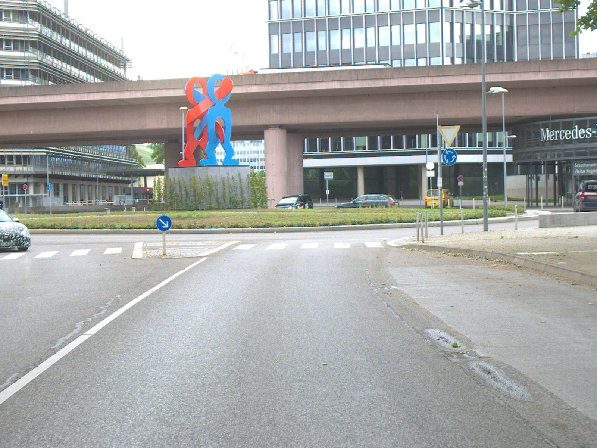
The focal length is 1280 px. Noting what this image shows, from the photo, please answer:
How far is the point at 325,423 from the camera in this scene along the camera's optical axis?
8.81 meters

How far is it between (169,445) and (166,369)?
12.2ft

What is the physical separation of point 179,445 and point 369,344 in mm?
5722

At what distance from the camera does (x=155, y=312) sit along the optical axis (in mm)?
17208

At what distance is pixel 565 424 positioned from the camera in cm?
898

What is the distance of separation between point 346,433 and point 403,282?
15109mm

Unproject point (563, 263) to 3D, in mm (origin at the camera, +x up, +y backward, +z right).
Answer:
(-743, -24540, 5085)

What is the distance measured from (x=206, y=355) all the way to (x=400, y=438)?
4.53 m

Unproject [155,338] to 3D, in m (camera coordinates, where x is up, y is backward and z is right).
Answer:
(-1.25, -14.13, -1.58)

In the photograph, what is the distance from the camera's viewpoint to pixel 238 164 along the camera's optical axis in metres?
68.8

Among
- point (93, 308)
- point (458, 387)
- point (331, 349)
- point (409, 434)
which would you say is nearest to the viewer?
point (409, 434)

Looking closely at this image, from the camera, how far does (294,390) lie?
404 inches

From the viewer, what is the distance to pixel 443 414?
924cm

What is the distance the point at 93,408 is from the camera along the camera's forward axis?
9.38 metres

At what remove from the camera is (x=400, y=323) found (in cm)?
1602

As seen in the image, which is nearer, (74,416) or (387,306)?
(74,416)

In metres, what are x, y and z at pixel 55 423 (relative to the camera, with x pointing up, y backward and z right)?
(-1.35, -8.69, -1.66)

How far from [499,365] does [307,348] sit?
7.04ft

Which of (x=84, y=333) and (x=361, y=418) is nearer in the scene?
(x=361, y=418)

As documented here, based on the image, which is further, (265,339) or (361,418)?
(265,339)

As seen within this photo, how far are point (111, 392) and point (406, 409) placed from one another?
7.91 ft

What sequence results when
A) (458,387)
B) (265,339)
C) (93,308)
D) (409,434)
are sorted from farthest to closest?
(93,308)
(265,339)
(458,387)
(409,434)

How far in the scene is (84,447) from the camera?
7.95m
